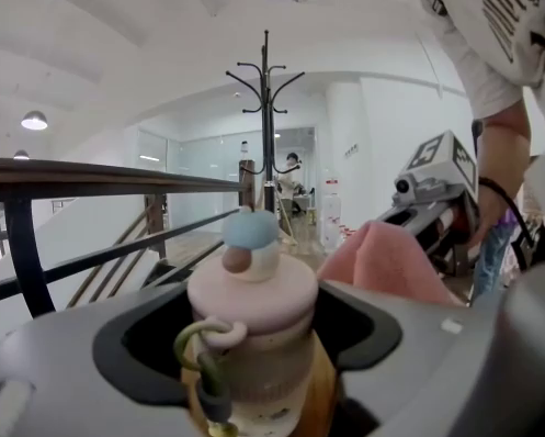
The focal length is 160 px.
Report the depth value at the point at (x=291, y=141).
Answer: 3.7 m or so.
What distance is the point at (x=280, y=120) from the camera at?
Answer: 3.3 m from the camera.
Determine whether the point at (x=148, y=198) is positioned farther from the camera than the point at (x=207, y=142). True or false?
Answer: false
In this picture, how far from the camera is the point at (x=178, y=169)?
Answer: It's 3.7 m away.
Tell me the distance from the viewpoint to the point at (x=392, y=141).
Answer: Around 1.4 m.
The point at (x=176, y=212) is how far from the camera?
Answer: Roughly 3.7 m.
